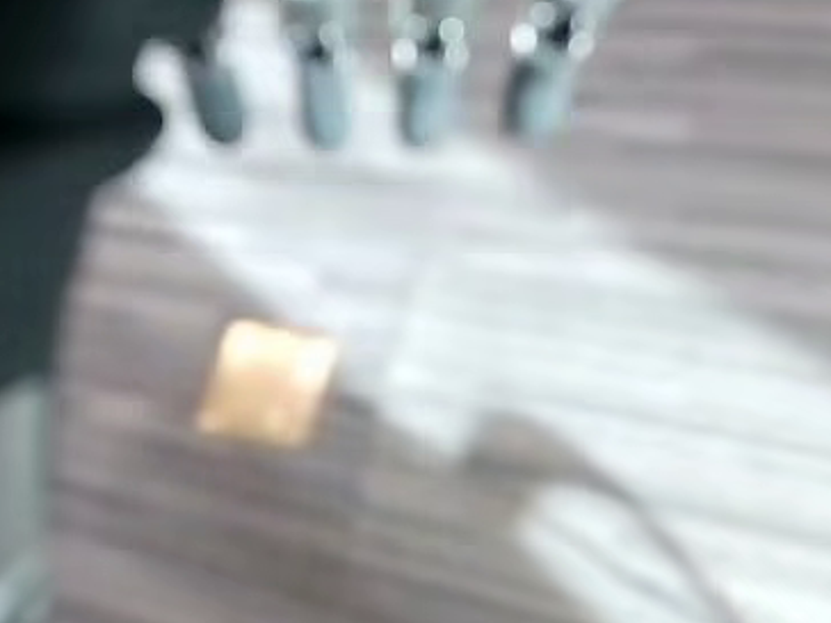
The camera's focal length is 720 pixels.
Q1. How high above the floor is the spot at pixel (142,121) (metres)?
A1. It's 0.439 meters up.

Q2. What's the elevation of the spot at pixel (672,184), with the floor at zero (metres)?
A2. Its height is 0.000 meters.

